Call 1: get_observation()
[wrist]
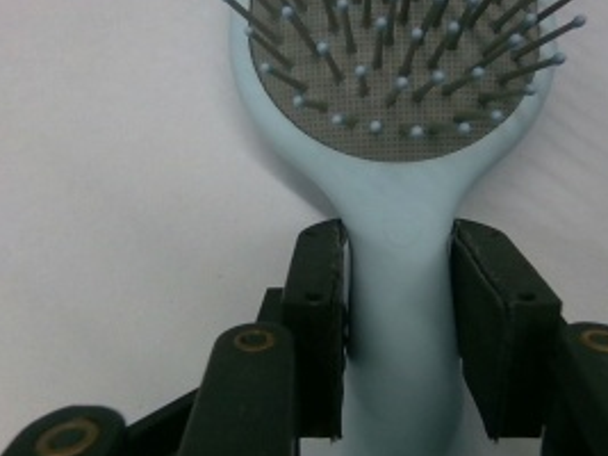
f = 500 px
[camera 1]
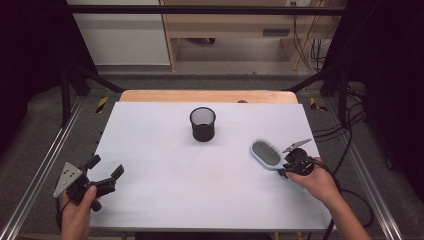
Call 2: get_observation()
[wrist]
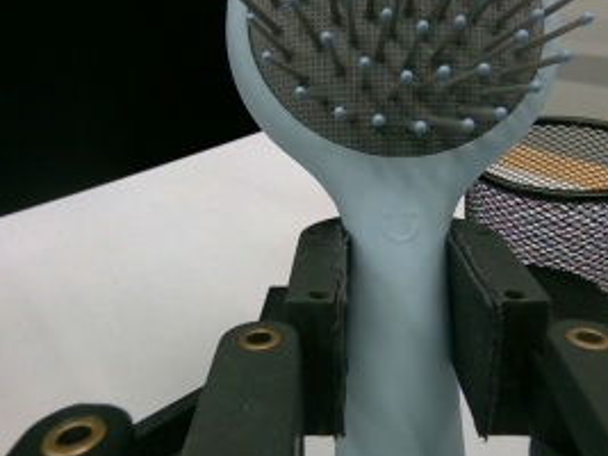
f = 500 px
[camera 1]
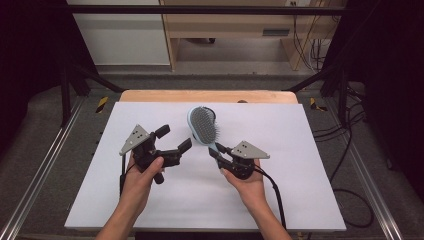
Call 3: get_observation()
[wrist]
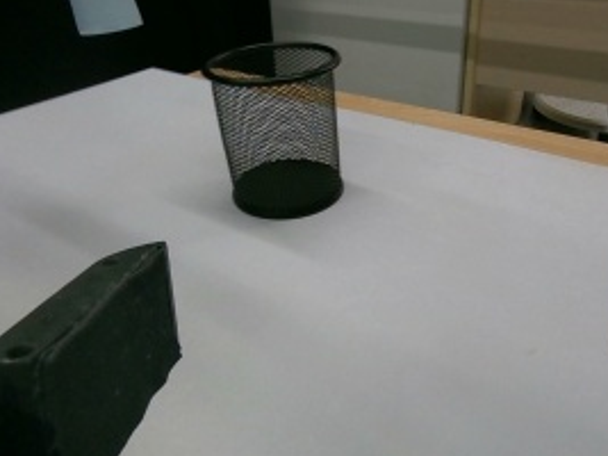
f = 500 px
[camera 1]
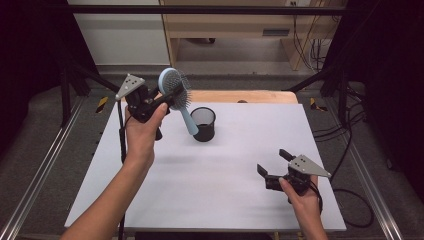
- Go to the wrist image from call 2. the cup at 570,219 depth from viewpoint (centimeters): 18.4
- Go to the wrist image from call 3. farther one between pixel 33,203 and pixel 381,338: pixel 33,203
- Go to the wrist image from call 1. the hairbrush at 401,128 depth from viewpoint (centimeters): 8.7
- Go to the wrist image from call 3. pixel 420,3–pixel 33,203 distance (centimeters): 134.1
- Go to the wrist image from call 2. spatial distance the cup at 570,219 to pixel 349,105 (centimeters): 14.2
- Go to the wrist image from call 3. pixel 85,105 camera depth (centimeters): 58.7
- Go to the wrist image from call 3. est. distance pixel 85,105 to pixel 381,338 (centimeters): 48.6
